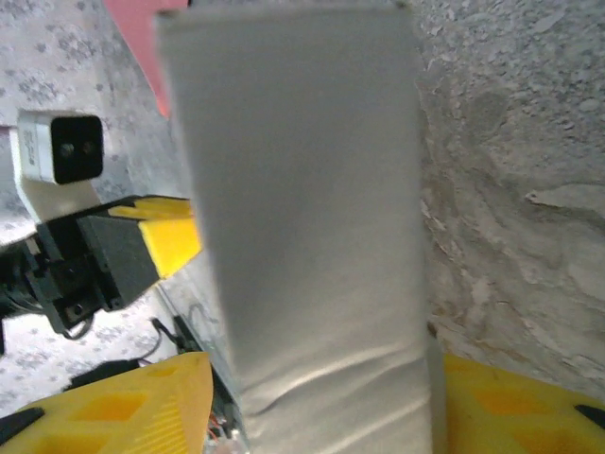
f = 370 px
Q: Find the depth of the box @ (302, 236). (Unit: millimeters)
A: Around 59 millimeters
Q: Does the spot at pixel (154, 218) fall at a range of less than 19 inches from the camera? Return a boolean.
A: True
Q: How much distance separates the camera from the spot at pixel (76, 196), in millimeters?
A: Around 246 millimeters
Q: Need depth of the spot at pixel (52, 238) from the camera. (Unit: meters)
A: Around 0.215 meters
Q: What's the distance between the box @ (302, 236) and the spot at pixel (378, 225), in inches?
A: Around 0.5 inches
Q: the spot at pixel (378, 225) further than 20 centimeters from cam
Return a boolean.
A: False
